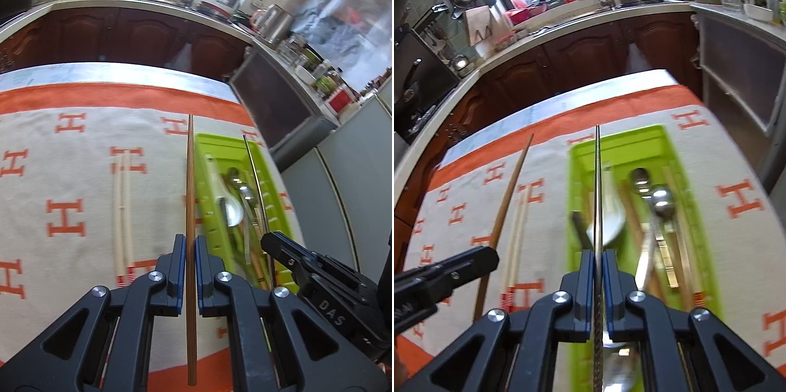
How long would a straight line from the point at (438, 282) to the green tray at pixel (576, 170) be (inches)? A rough figure will do. Reply in plain English.
=> The Euclidean distance from the point at (438, 282) to the green tray at pixel (576, 170) measures 7 in.
How long would a straight line from the point at (478, 186) to the point at (557, 155) be (inches)? A rough figure will do. Reply in plain English.
=> The Euclidean distance from the point at (478, 186) to the point at (557, 155) measures 7 in.
How long would a straight line from the point at (520, 356) to the point at (558, 250) be (inches)? A rough figure will do. Reply in plain English.
=> The Euclidean distance from the point at (520, 356) to the point at (558, 250) measures 7 in.
How long would a straight line from the point at (736, 342) to the point at (480, 54) be (inches)? A rough figure will do. Reply in plain English.
=> The Euclidean distance from the point at (736, 342) to the point at (480, 54) measures 55 in.
Let me know the depth of the green tray at pixel (576, 170). (in inches) A rough figure will do. Reply in plain English.
=> The camera sees the green tray at pixel (576, 170) at a depth of 10 in.
